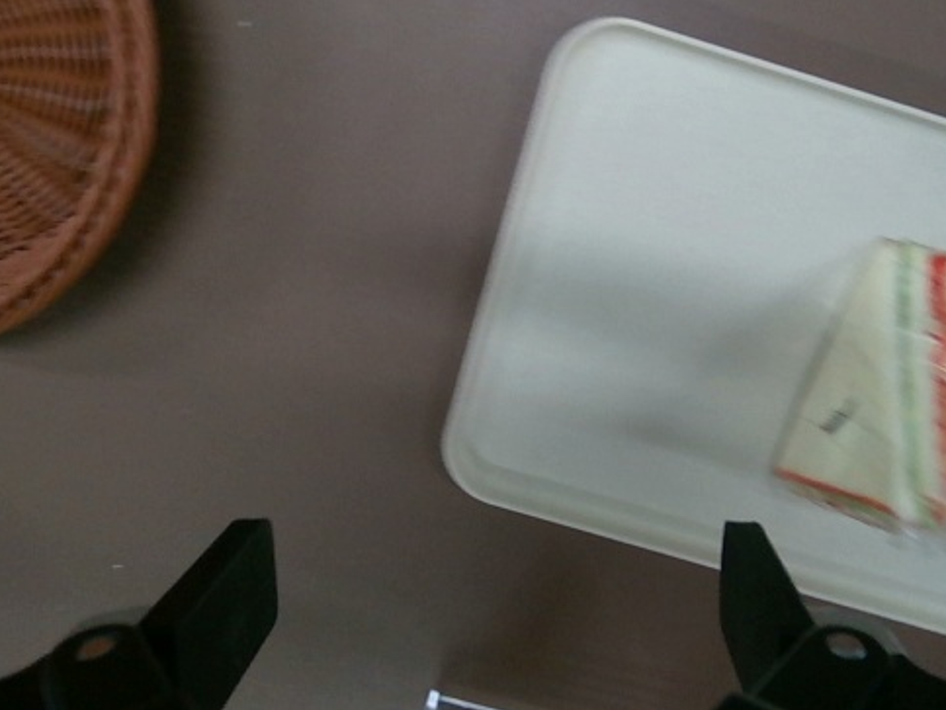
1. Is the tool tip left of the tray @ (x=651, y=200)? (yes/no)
Yes.
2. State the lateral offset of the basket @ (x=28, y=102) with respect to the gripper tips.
Left: 25.7 cm.
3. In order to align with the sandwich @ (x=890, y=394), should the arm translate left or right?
Right.
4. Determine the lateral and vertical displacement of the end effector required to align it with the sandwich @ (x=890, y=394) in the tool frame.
Right: 18.7 cm, down: 4.2 cm.
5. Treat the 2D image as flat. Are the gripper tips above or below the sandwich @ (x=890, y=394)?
Below.
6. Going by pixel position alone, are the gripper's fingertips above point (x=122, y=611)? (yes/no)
Yes.
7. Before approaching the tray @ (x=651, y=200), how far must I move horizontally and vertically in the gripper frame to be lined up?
Right: 6.0 cm, up: 5.8 cm.
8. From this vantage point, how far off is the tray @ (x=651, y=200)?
~39.0 cm.
